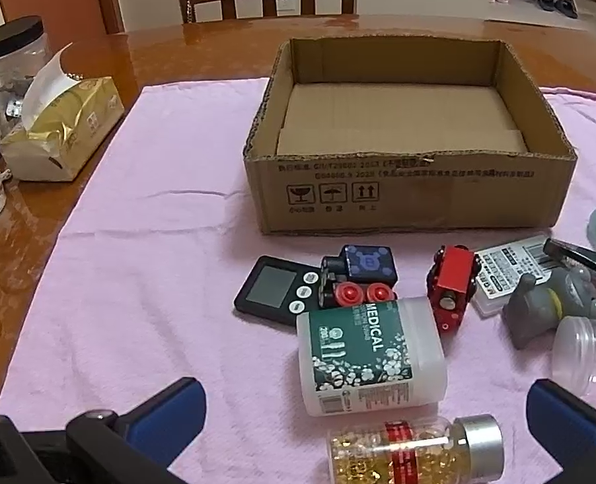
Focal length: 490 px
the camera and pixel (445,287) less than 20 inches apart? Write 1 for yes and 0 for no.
1

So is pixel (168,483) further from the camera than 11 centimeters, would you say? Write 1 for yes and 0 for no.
0

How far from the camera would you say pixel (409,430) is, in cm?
23.6 centimeters

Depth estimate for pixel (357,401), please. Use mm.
268 millimeters

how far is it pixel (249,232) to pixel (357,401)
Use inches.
7.3 inches

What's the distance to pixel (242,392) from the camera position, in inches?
12.1 inches

